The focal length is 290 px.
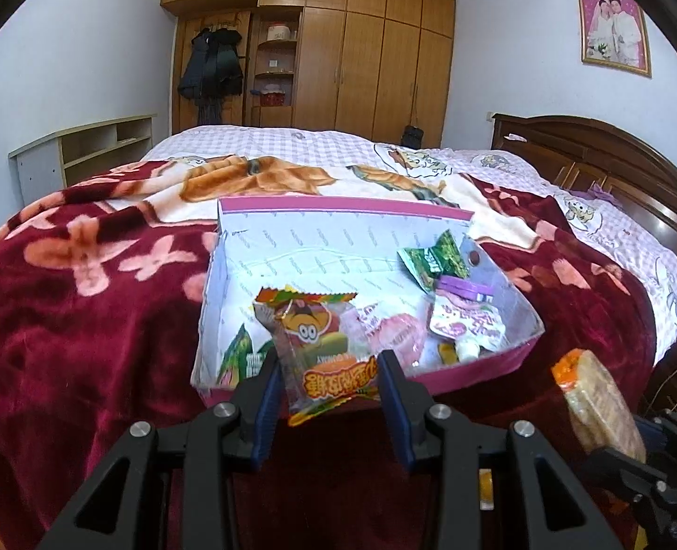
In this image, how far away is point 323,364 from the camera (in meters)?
0.097

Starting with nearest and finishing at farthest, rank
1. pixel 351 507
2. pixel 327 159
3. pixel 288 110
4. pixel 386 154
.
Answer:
pixel 351 507 → pixel 327 159 → pixel 386 154 → pixel 288 110

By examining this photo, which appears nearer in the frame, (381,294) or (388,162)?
(381,294)

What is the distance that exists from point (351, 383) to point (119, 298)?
24.8 cm

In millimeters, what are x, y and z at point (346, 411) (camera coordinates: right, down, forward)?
(6, 96, 188)

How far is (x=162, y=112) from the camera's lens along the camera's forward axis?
2.312 m

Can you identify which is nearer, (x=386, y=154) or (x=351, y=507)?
(x=351, y=507)

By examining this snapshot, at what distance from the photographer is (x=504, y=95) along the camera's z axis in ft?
5.763

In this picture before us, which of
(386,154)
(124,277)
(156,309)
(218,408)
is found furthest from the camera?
(386,154)

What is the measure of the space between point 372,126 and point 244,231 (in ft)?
9.283

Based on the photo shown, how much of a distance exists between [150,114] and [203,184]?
70.27 inches

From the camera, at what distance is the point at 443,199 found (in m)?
0.667

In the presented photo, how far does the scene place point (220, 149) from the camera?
0.790 meters

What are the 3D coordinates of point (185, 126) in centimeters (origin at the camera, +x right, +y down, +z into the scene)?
(-176.1, -175.2, 269.1)

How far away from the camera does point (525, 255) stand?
1.489ft

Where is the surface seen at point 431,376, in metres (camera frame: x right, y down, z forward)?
(0.061, 0.066, 0.172)

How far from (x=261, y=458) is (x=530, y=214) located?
34.15 inches

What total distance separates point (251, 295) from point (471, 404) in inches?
8.95

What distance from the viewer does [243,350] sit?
6.85 inches

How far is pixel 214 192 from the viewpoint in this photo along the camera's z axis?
0.501 m

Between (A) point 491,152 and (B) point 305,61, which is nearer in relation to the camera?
(A) point 491,152

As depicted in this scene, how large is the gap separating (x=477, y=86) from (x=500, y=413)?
9.524ft

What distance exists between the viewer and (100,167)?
43.17 inches
